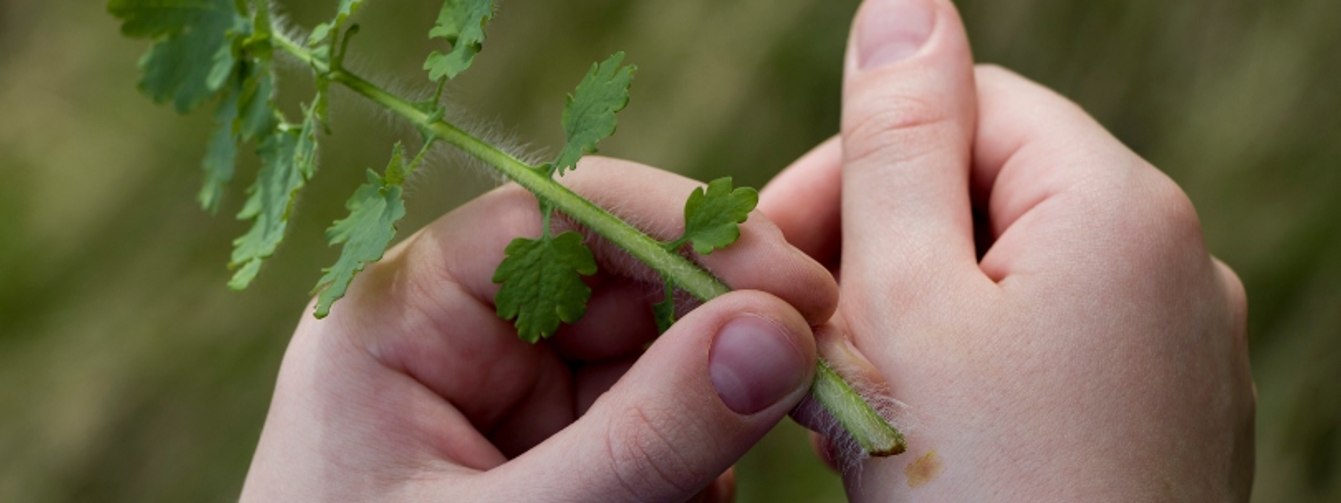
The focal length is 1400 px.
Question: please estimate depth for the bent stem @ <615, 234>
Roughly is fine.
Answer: 23cm

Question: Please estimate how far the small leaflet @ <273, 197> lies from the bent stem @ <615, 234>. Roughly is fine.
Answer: 6cm

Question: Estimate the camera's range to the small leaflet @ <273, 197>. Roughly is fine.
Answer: 25cm

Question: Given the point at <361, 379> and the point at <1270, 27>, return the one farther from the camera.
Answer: the point at <1270, 27>

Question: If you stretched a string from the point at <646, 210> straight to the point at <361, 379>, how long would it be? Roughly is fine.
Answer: 6cm

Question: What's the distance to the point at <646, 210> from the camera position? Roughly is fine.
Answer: 25cm

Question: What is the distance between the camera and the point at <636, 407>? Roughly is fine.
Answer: 22cm

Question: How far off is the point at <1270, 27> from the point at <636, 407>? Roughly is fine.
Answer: 22cm

